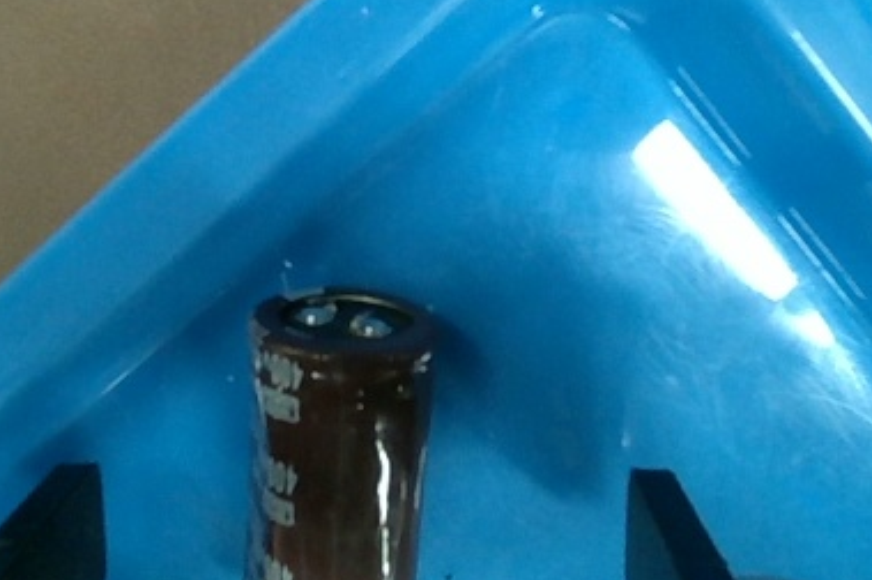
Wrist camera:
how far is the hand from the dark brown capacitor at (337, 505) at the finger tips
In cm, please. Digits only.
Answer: 3.8
